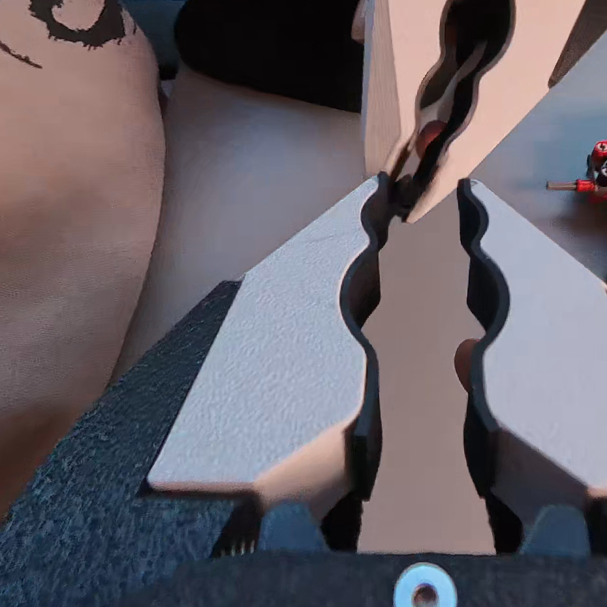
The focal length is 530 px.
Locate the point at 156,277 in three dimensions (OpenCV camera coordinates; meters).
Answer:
(-0.067, -0.016, 0.285)

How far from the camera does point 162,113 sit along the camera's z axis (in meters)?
0.330

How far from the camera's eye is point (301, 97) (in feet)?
1.025

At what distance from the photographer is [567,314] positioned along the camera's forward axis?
0.081 metres

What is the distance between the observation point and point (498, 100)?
0.149m

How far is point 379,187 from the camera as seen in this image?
0.122 meters

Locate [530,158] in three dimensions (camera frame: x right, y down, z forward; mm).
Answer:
(127, -81, 266)

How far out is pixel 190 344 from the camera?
0.090 m

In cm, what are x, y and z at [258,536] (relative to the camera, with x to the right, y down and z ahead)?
(-0.4, 2.7, 7.1)

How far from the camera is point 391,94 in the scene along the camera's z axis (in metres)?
0.147

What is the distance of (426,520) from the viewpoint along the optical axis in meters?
0.214

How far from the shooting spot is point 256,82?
31.9 cm
